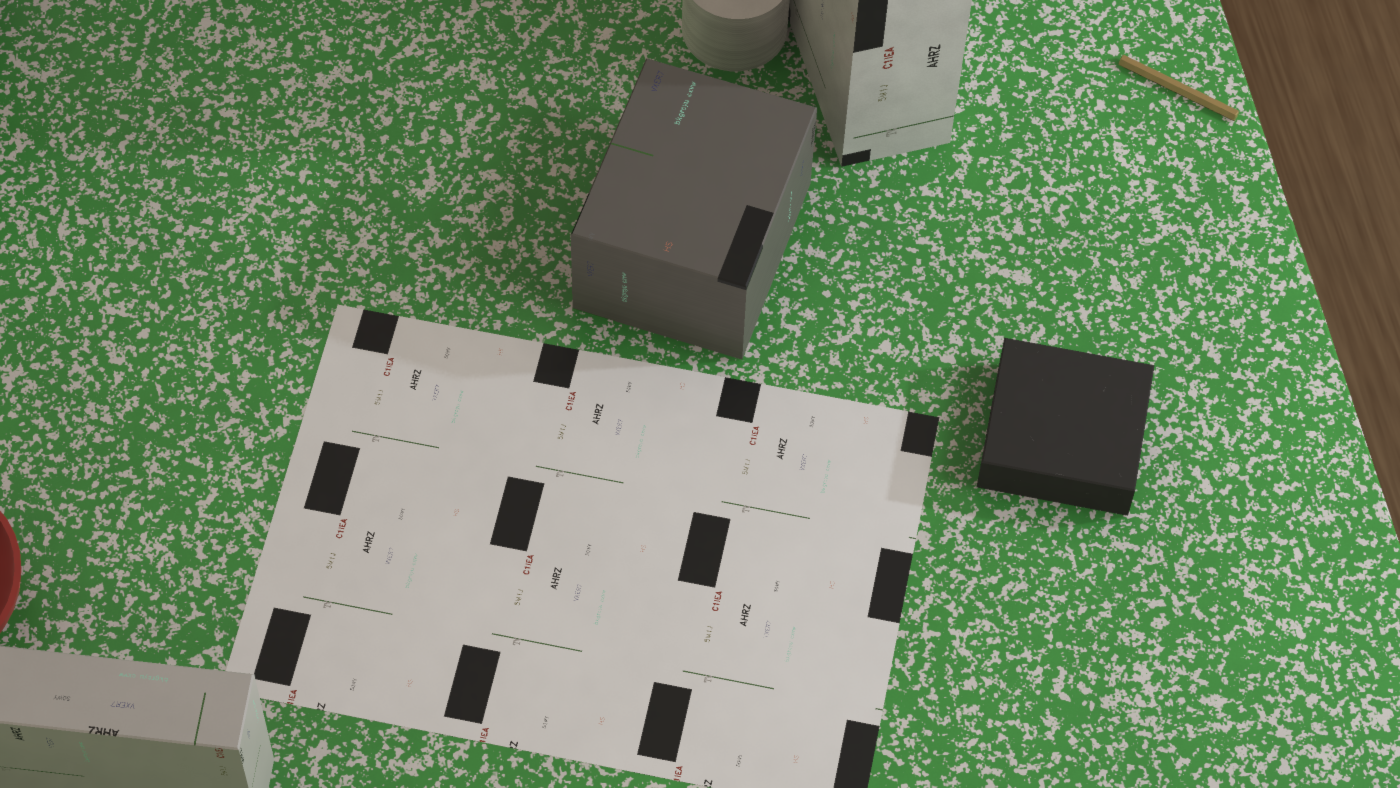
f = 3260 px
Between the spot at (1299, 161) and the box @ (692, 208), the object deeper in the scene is the spot at (1299, 161).
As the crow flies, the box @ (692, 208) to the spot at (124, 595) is one foot.
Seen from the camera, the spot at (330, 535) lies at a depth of five feet.
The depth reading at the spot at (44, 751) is five feet.
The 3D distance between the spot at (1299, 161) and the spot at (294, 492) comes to four feet.
